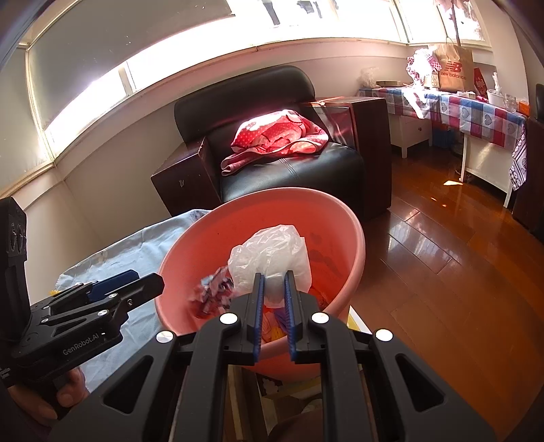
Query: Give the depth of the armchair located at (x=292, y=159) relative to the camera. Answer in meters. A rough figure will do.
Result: Depth: 0.80 meters.
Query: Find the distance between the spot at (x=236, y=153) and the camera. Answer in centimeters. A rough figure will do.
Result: 91 centimeters, roughly.
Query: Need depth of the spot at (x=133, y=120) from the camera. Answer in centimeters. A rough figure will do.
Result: It's about 96 centimeters away.
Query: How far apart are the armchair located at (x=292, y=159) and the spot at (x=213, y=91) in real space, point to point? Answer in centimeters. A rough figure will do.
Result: 65 centimeters
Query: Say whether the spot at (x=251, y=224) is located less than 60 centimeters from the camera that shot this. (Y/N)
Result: Y.
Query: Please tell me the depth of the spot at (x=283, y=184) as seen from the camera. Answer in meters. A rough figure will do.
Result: It's about 0.71 meters away.
